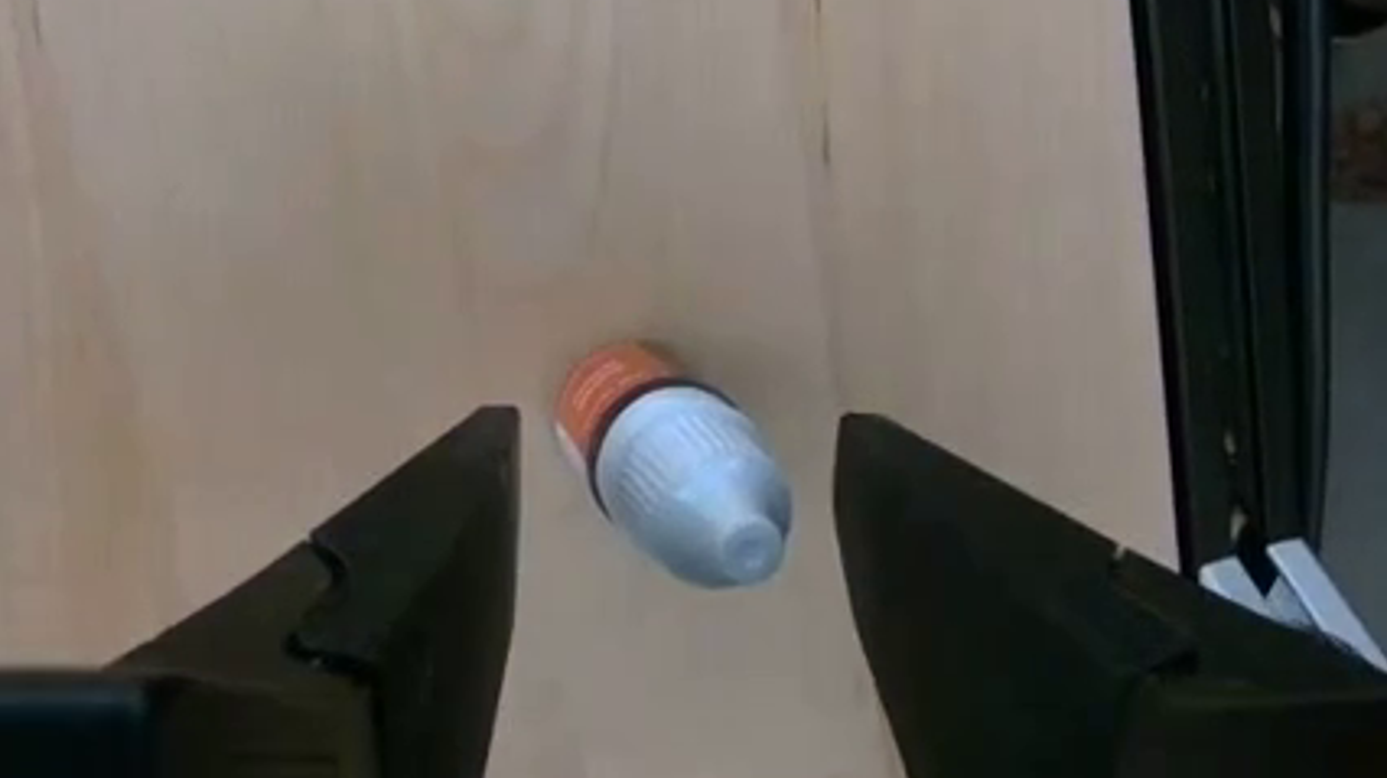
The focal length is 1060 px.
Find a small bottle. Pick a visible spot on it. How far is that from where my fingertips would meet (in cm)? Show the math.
Where the fingertips would meet: at (698, 467), depth ≈ 11.0 cm
Small bottle: at (669, 454), depth ≈ 10.4 cm
Forward = object depth - fingertip depth = 10.4 - 11.0 = -0.6 cm
Right of the fingertips ≈ -0.3 cm
Down from the fingertips ≈ -0.2 cm
Total distance = √(forward² + right² + down²) = √((-0.6)² + (-0.3)² + (-0.2)²) = 0.7 cm
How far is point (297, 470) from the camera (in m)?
0.14
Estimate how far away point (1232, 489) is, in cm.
16.1
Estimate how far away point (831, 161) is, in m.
0.14
